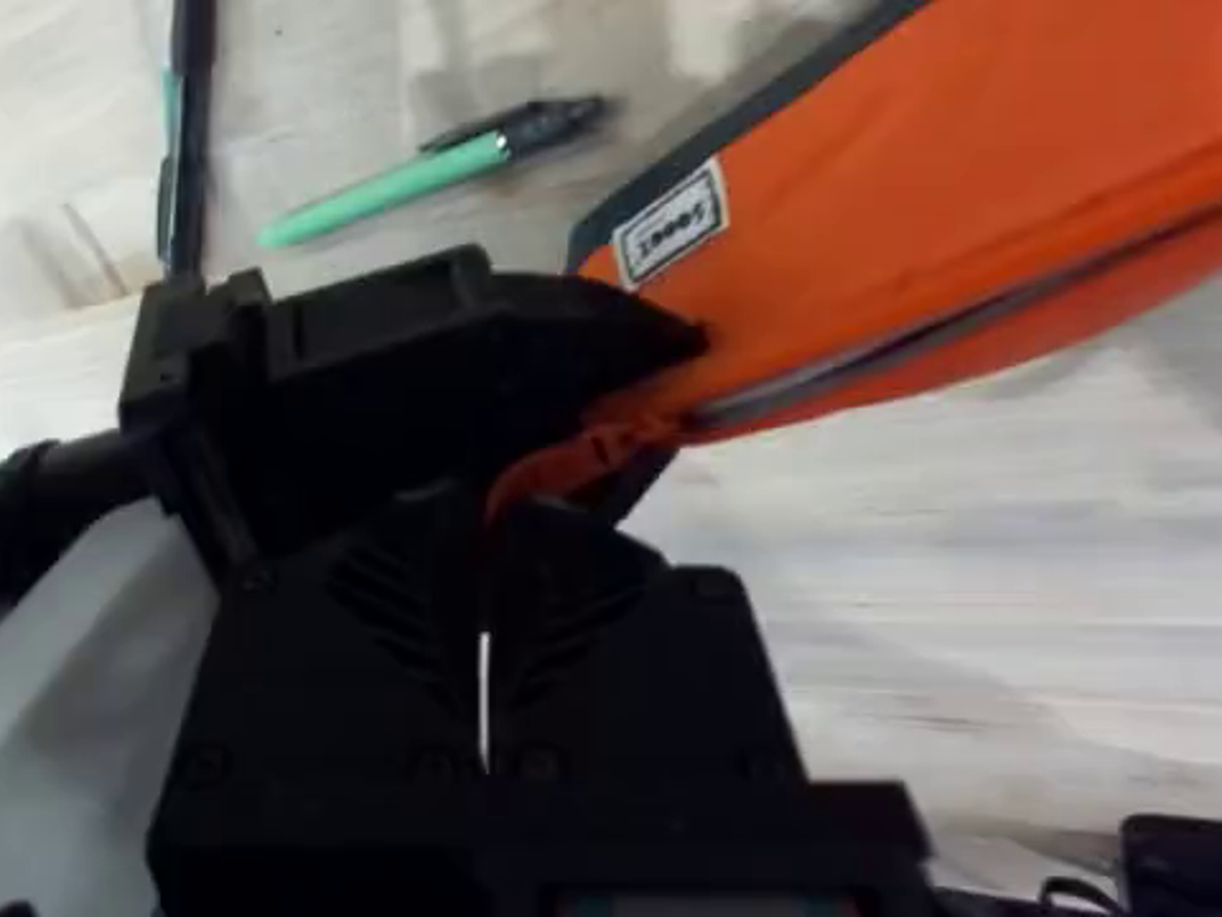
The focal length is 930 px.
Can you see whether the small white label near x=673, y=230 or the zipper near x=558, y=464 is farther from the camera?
The small white label.
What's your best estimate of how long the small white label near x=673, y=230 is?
4 cm.
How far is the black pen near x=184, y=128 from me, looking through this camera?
34 cm.
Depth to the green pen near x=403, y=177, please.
31 cm.
